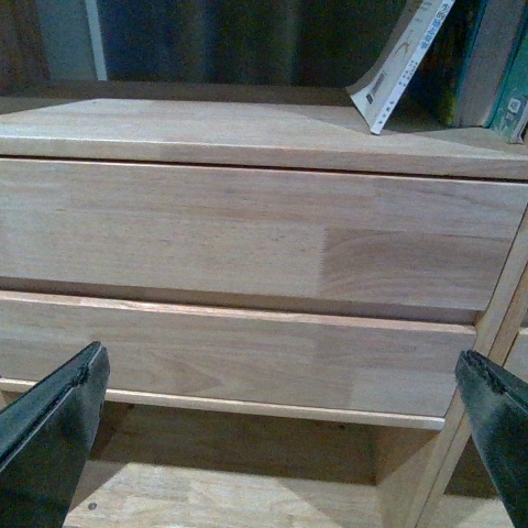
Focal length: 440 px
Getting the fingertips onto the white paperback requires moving 12.1 centimeters to the right, 0.5 centimeters up and 37.3 centimeters forward.
